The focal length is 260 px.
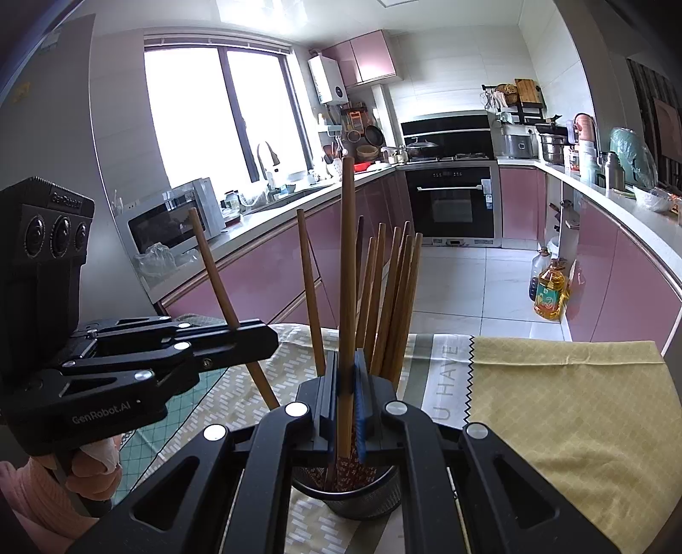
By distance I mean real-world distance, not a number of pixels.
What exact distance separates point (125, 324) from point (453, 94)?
2.87 metres

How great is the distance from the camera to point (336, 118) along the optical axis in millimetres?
2155

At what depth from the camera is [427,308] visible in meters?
1.60

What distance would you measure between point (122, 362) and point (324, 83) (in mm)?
2636

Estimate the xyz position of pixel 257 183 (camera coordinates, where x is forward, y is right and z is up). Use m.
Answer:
(1.474, -0.536, 0.696)

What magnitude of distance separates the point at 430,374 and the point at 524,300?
153.2 cm

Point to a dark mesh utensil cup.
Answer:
(367, 497)

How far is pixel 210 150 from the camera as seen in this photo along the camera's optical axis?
4.353 feet

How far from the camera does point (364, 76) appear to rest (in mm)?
1893

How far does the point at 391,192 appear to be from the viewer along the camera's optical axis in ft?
6.86

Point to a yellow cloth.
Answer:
[563, 405]

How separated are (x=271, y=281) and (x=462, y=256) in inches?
66.42

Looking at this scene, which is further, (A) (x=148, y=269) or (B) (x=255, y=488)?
(A) (x=148, y=269)

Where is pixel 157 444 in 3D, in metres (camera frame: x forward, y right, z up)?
(0.255, -0.261, -0.211)

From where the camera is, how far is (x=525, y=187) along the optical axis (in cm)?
160.6

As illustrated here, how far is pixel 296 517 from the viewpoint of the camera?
0.17m

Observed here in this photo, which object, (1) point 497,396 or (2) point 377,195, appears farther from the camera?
(2) point 377,195

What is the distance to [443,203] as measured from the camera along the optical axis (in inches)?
81.16
